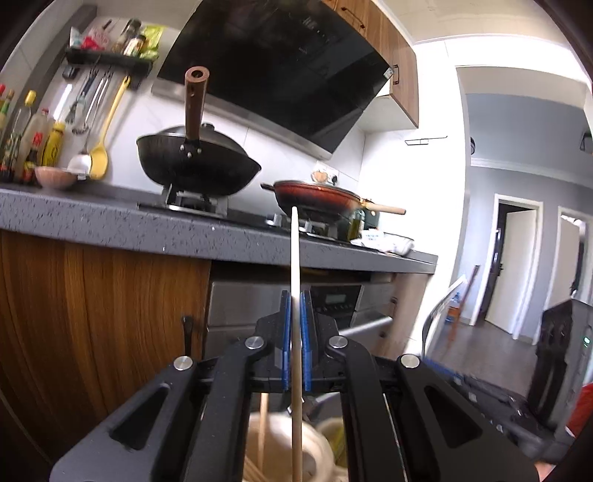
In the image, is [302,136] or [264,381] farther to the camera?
[302,136]

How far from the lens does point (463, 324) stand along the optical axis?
2.592 m

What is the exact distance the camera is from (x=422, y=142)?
1039mm

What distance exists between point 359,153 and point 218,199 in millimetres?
1091

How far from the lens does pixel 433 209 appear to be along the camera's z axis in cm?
98.8

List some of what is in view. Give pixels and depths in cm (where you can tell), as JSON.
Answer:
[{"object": "cream holder", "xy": [318, 452]}, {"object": "black wok", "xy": [196, 163], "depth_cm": 43.2}, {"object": "grey counter", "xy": [111, 218], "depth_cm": 19.0}, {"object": "red pan", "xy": [318, 196], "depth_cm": 69.9}, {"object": "doorway", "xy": [511, 267]}, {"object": "pale wooden chopstick", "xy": [294, 252], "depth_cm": 14.8}]

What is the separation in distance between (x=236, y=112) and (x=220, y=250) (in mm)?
735

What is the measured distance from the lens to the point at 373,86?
0.860 metres

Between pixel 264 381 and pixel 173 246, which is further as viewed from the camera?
pixel 173 246

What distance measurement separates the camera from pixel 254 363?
0.073m

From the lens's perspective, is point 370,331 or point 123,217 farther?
point 370,331

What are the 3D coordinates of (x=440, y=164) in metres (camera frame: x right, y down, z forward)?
(0.764, -0.411, 0.957)

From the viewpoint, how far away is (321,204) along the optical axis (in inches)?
28.03

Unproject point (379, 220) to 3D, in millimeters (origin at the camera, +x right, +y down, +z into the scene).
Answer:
(488, -129, 1232)

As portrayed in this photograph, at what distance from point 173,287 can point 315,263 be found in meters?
0.238

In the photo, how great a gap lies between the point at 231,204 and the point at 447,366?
202.4 centimetres

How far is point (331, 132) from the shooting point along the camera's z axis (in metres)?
0.998

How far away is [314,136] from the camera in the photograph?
3.239 feet
